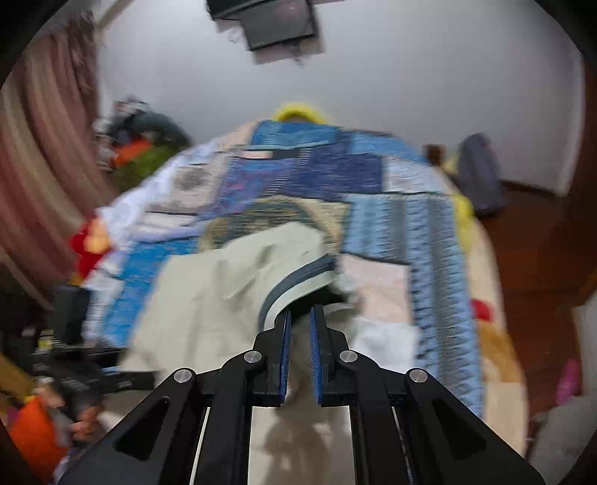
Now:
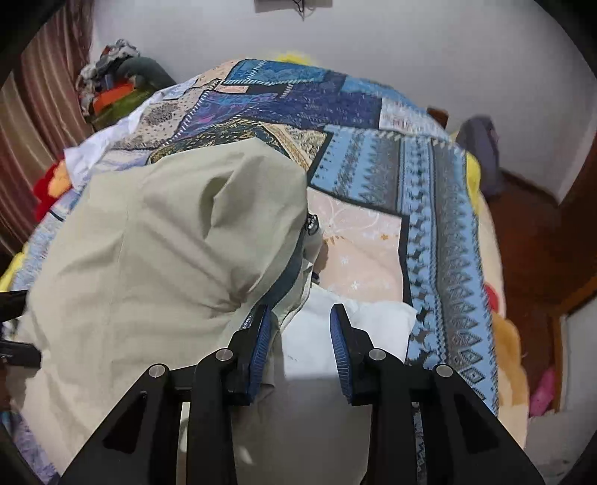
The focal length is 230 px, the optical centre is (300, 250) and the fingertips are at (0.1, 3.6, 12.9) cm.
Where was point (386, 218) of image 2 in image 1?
[396, 268]
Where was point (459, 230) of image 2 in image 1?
[450, 266]
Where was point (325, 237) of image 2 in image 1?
[357, 287]
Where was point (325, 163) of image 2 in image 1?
[352, 231]
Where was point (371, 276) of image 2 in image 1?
[389, 308]
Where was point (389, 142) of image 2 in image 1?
[395, 204]
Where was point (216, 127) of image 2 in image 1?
[261, 203]
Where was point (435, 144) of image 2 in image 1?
[431, 199]
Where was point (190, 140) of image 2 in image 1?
[244, 217]
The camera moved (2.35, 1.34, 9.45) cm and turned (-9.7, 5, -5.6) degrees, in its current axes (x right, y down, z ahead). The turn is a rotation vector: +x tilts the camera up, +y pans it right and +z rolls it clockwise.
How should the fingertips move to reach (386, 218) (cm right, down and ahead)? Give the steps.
Same point in image 1: (396, 268)
Lens distortion: too large to triangulate
Depth ≈ 18.8 cm
Right of the camera ≈ 7.4 cm
Down from the camera ≈ -2.8 cm
Offset = (right, down, depth) − fingertips = (7.4, -2.8, 18.8) − (0.1, 3.6, 12.9) = (7.3, -6.4, 5.9) cm
Would closing now pinch that exact spot? no
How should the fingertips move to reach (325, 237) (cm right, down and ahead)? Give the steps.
Same point in image 1: (357, 287)
Lens distortion: too large to triangulate
Depth ≈ 16.1 cm
Right of the camera = (x − centre x) × depth ÷ focal length = (325 − 300) × 16.1 ÷ 230 = 1.8 cm
Down from the camera = (y − centre y) × depth ÷ focal length = (237 − 250) × 16.1 ÷ 230 = -0.9 cm
Offset = (right, down, depth) − fingertips = (1.8, -0.9, 16.1) − (0.1, 3.6, 12.9) = (1.7, -4.5, 3.2) cm
Would closing now pinch that exact spot? no
